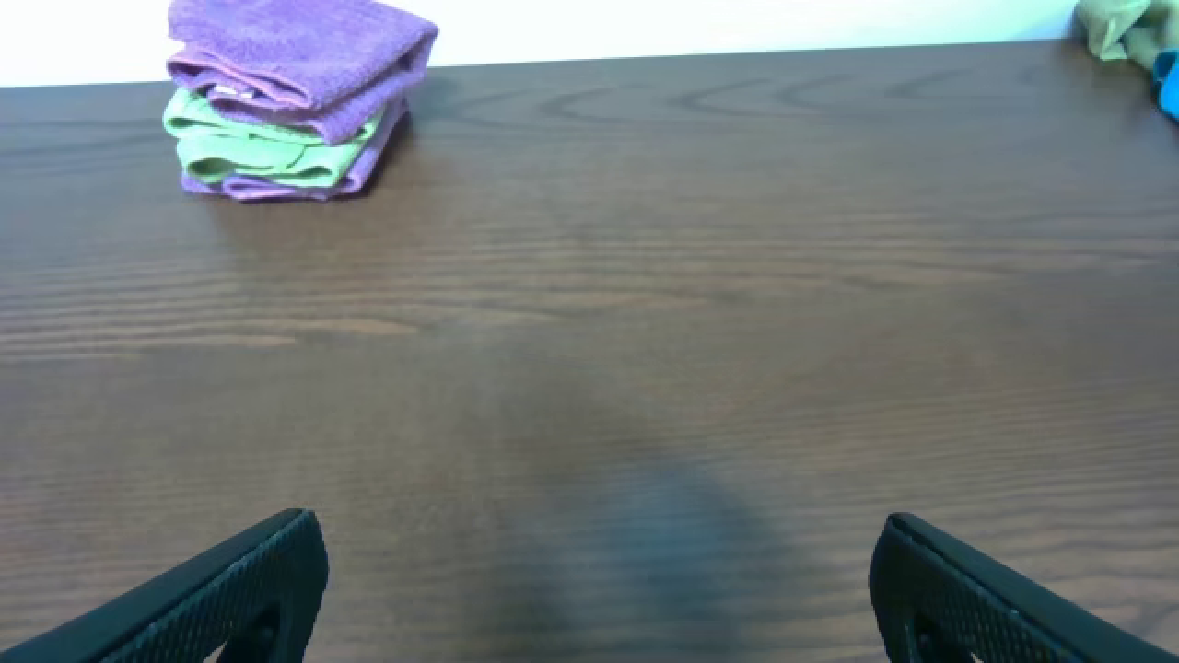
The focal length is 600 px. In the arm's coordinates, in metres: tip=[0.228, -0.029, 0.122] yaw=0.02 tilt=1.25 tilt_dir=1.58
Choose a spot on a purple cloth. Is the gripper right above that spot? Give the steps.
Purple cloth: at (301, 63)
Where the gripper would land: below the image
Offset right in the image: about -0.178 m
Offset up in the image: about 0.329 m
Image right, in the arm's axes = (cos(yaw), sin(yaw)) = (cos(0.02), sin(0.02)) = (1.000, 0.020)
Image up, in the arm's axes = (-sin(yaw), cos(yaw)) = (-0.020, 1.000)
Move = offset right * image right + offset up * image up = -0.178 * (1.000, 0.020) + 0.329 * (-0.020, 1.000) = (-0.185, 0.325) m
Target = tip + move = (0.228, -0.029) + (-0.185, 0.325) = (0.043, 0.296) m
Distance to move = sqrt((-0.185)^2 + 0.325^2) = 0.374 m
Lined up (within 0.02 m)? 0.374 >= 0.02, so no
